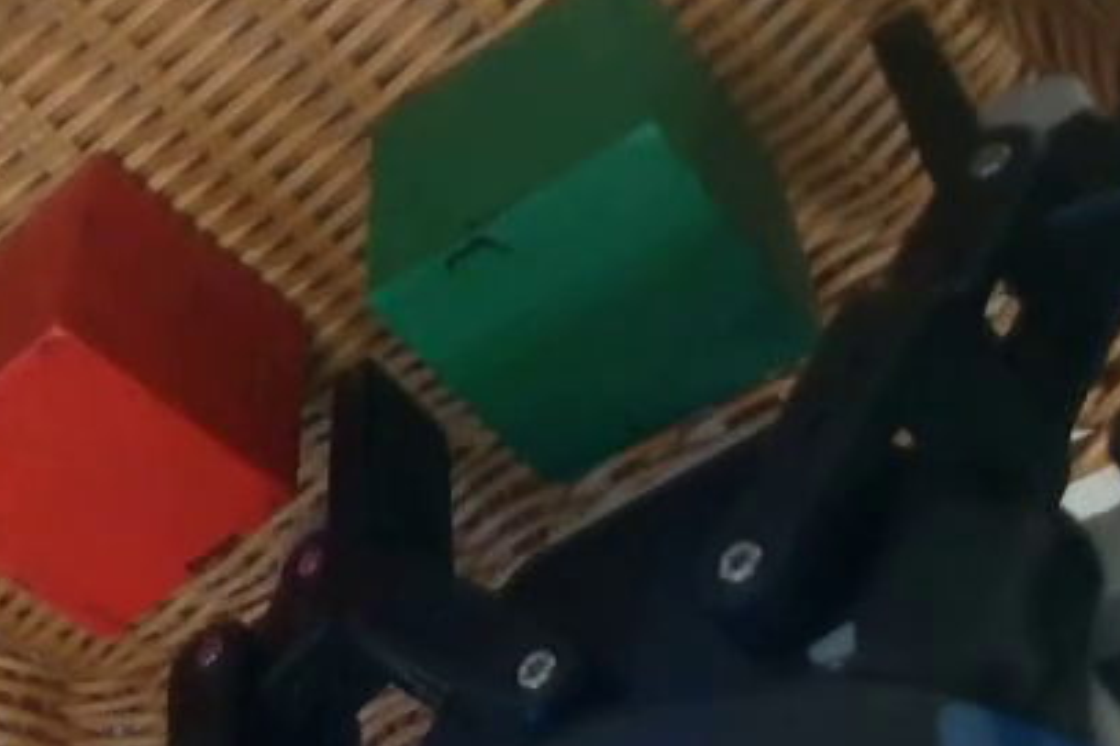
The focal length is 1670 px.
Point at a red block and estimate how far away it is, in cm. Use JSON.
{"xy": [94, 422], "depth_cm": 26.1}
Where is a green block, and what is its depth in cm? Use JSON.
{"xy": [584, 251], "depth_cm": 24.3}
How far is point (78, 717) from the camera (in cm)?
37.6
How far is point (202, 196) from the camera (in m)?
0.296
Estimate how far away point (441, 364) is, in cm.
25.7
